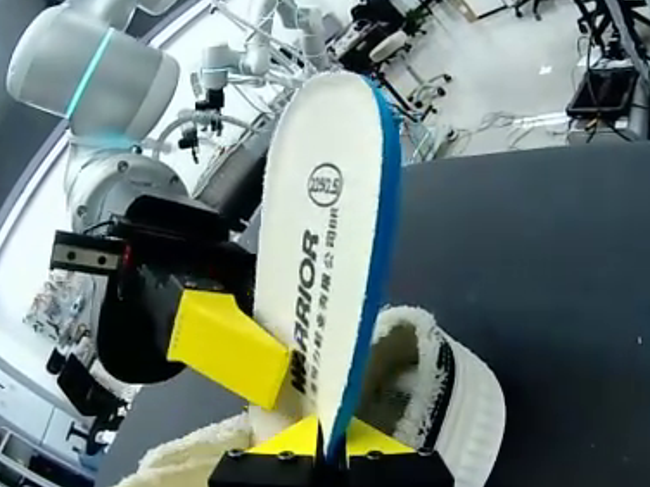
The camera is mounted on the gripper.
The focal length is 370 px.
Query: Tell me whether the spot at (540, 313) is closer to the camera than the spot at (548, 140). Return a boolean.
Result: true
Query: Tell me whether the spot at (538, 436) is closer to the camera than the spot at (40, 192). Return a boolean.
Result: true
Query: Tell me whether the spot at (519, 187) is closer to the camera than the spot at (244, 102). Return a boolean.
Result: true
